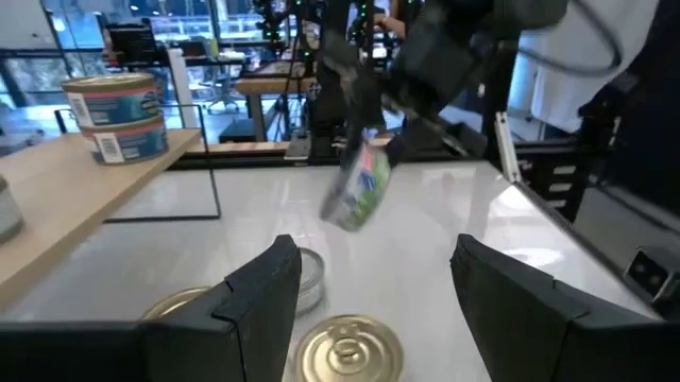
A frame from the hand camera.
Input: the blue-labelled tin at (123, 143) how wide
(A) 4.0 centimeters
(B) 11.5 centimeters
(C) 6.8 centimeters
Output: (A)
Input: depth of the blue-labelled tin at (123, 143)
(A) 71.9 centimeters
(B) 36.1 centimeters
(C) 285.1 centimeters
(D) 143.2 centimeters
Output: (B)
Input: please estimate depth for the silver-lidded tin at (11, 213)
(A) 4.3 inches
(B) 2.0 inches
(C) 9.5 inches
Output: (C)
